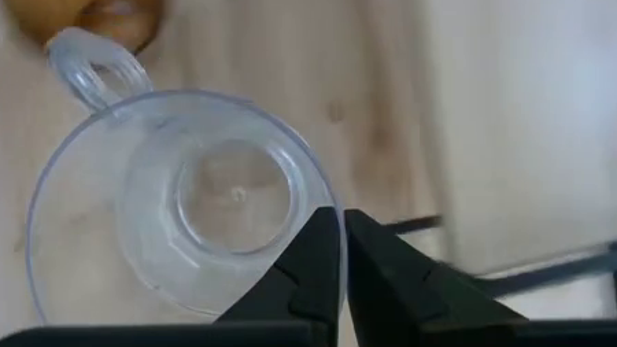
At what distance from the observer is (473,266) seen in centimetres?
26.5

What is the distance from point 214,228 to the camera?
0.173 meters

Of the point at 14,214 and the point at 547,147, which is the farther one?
the point at 14,214

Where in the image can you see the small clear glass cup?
(180, 207)

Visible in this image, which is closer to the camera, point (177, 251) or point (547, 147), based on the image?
point (177, 251)

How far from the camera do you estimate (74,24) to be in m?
0.236

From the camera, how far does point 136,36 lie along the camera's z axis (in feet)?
0.807

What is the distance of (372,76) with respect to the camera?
0.404m

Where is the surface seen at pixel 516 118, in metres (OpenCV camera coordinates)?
(0.126, -0.033, 0.270)

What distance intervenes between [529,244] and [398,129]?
0.171 metres

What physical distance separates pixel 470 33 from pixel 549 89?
0.205ft

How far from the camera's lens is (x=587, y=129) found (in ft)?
0.923

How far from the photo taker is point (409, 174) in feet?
1.370

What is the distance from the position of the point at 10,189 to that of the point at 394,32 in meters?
0.343

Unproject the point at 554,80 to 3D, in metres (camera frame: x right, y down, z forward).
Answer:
(0.153, -0.058, 0.275)

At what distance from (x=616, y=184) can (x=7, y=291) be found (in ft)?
1.427

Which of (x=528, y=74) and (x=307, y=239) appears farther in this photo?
(x=528, y=74)

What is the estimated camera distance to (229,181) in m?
0.173
